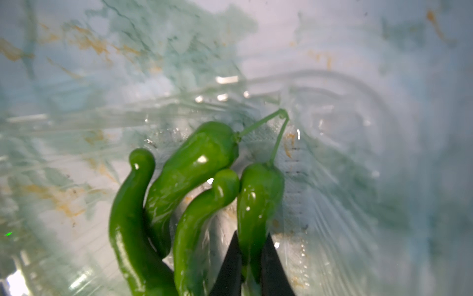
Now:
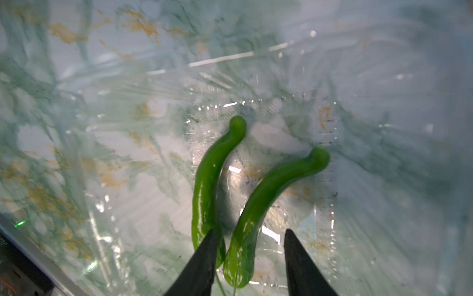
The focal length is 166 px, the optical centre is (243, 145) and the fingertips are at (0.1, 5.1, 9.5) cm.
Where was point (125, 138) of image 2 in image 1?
[81, 162]
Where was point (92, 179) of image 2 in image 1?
[47, 207]
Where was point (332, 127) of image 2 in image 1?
[298, 156]
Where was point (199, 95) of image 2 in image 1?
[155, 119]
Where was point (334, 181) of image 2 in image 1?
[304, 214]
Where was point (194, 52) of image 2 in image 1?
[147, 73]
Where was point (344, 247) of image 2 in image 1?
[318, 284]
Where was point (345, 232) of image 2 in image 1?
[319, 267]
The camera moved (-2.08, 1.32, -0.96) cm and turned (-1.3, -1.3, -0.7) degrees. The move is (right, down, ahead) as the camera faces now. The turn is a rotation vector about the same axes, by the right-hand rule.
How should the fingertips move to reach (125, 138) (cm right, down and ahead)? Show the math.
In image 1: (81, 162)
Lens distortion: small
With the camera's turn undone = (81, 162) rotated by (1.3, 1.3, 0.7) degrees = (88, 156)
Shift in x = 88 - 125 = -37 px
Pixels from centre = 88 - 243 = -155 px
Depth = (focal length * move right - pixels from centre * move ahead) / shift = (166 * (-2.08) - (-155) * (-0.96)) / (-37) = (-345.28 - 148.8) / (-37) = -494.08 / (-37) = 13.4 cm
Right of the camera = (x - centre x) * depth / focal length = (125 - 243) * 13.4 / 166 = -9.5 cm
Down from the camera = (y - centre y) * depth / focal length = (138 - 145) * 13.4 / 166 = -0.6 cm
Offset = (right, down, depth) - fingertips = (-9.5, -0.6, 13.4) - (0.1, 5.1, 9.5) = (-9.6, -5.7, 3.9) cm
Is that point where the fingertips would close? no
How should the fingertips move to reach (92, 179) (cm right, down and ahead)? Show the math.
In image 1: (47, 207)
Lens distortion: small
With the camera's turn undone = (47, 207) rotated by (1.3, 1.3, 0.7) degrees = (57, 199)
Shift in x = 57 - 92 = -35 px
Pixels from centre = 57 - 243 = -186 px
Depth = (focal length * move right - pixels from centre * move ahead) / shift = (166 * (-2.08) - (-186) * (-0.96)) / (-35) = (-345.28 - 178.56) / (-35) = -523.84 / (-35) = 15.0 cm
Right of the camera: about -13.8 cm
Down from the camera: about 2.9 cm
Offset = (right, down, depth) - fingertips = (-13.8, 2.9, 15.0) - (0.1, 5.1, 9.5) = (-13.9, -2.2, 5.5) cm
Is that point where the fingertips would close? no
